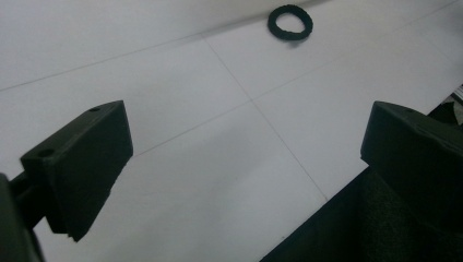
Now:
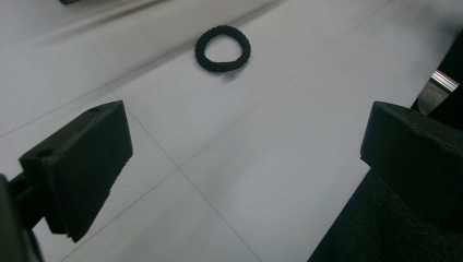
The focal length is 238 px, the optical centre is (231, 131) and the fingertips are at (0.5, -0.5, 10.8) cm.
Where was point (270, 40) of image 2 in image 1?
[328, 23]
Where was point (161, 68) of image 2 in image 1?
[241, 28]
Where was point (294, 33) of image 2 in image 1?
[349, 21]
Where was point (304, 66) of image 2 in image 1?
[355, 47]
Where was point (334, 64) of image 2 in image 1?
[381, 52]
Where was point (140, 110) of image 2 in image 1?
[224, 55]
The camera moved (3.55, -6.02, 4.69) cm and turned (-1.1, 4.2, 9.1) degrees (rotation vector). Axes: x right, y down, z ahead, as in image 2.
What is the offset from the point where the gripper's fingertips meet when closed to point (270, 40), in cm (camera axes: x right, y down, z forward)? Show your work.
Same point in image 1: (328, 23)
Lens distortion: small
Corrected for the turn = (328, 23) rotated by (1.1, -4.2, -9.1) degrees = (291, 8)
Parallax in y = 8 - 40 = -32 px
Pixels from centre = 8 - 131 = -123 px
Depth = (focal length * move down - pixels from centre * move ahead) / parallax = (238 * (-6.02) - (-123) * 4.69) / (-32) = (-1432.76 - (-576.87)) / (-32) = -855.89 / (-32) = 26.7 cm
Right of the camera = (x - centre x) * depth / focal length = (270 - 231) * 26.7 / 238 = 4.4 cm
Down from the camera = (y - centre y) * depth / focal length = (40 - 131) * 26.7 / 238 = -10.2 cm
Offset = (right, down, depth) - fingertips = (4.4, -10.2, 26.7) - (0.5, -0.5, 10.8) = (3.9, -9.7, 15.9) cm
Between the fingers? no
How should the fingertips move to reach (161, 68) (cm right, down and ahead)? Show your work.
Same point in image 1: (241, 28)
Lens distortion: small
Corrected for the turn = (241, 28) rotated by (1.1, -4.2, -9.1) degrees = (207, 23)
Parallax in x = 207 - 161 = 46 px
Pixels from centre = 207 - 231 = -24 px
Depth = (focal length * move right - pixels from centre * move ahead) / parallax = (238 * 3.55 - (-24) * 4.69) / 46 = (844.9 - (-112.56)) / 46 = 957.46 / 46 = 20.8 cm
Right of the camera = (x - centre x) * depth / focal length = (161 - 231) * 20.8 / 238 = -6.1 cm
Down from the camera = (y - centre y) * depth / focal length = (68 - 131) * 20.8 / 238 = -5.5 cm
Offset = (right, down, depth) - fingertips = (-6.1, -5.5, 20.8) - (0.5, -0.5, 10.8) = (-6.6, -5.0, 10.0) cm
Between the fingers? no
